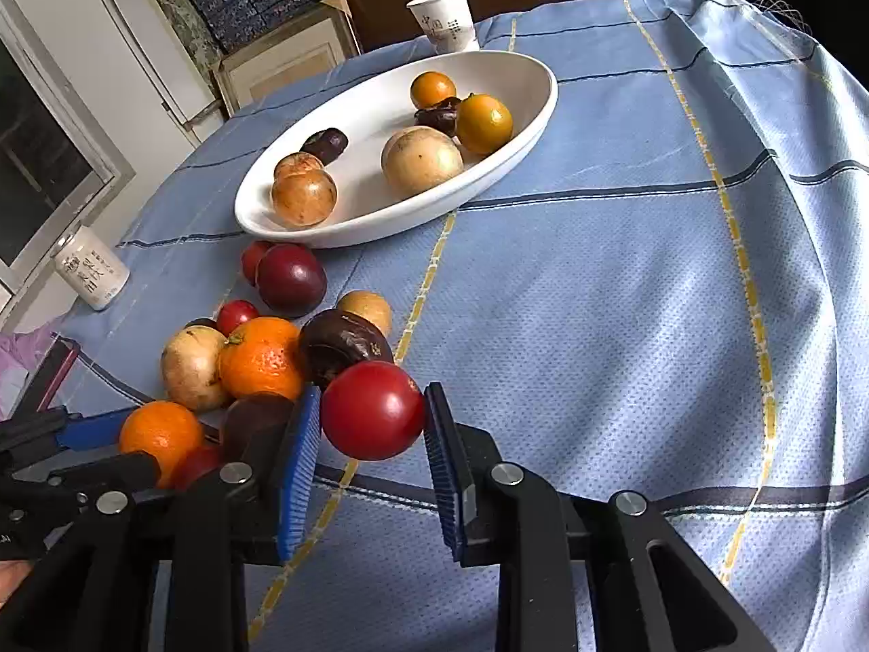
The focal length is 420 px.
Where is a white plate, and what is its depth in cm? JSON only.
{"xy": [368, 113], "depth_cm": 38.0}
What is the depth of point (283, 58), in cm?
132.6
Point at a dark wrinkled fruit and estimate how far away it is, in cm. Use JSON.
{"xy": [338, 339], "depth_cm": 16.0}
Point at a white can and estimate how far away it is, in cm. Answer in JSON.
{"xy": [85, 259], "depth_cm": 37.0}
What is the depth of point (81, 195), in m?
1.208
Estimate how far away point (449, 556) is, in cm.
11.8
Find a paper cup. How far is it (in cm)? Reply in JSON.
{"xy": [443, 14], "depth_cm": 39.8}
